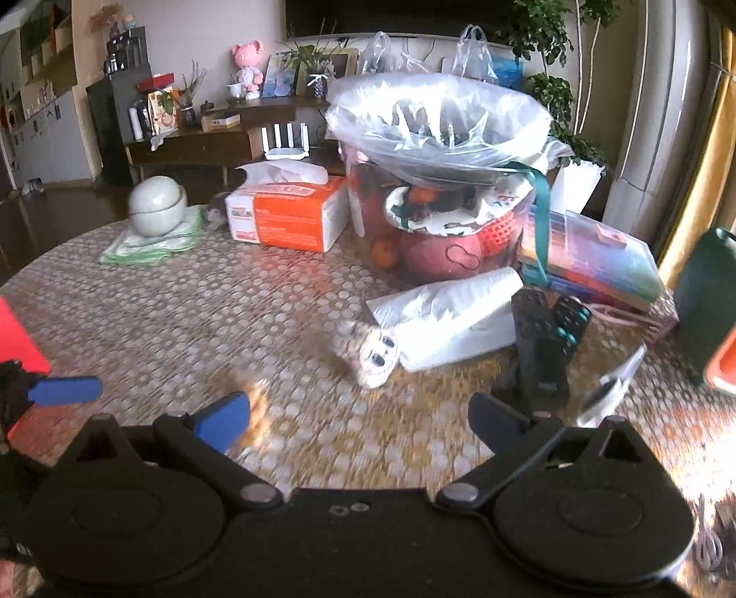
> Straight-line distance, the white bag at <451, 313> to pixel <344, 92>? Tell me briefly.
217 mm or so.
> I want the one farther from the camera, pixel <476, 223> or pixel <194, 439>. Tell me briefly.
The more distant is pixel <476, 223>.
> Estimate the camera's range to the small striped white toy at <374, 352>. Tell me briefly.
Depth: 261 mm.
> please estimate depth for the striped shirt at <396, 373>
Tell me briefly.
There isn't a striped shirt in this view.
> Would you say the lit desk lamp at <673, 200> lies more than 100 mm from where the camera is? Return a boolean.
I'd need a view that shows the lit desk lamp, and this one doesn't.
